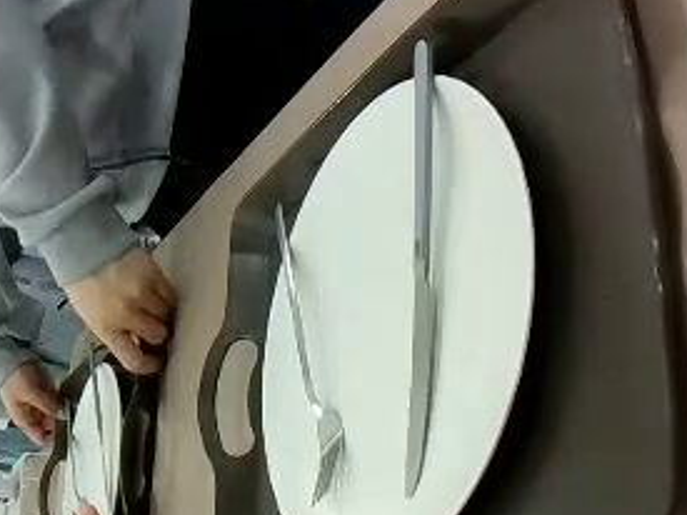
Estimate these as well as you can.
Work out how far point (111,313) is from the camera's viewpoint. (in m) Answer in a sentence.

The depth is 0.779 meters.

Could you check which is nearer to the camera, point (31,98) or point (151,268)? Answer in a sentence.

Point (31,98) is closer.

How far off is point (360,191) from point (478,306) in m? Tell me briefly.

approx 0.142 meters

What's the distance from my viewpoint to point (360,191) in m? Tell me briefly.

0.514 meters.

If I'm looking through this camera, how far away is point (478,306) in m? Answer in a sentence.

I'd estimate 0.395 meters.

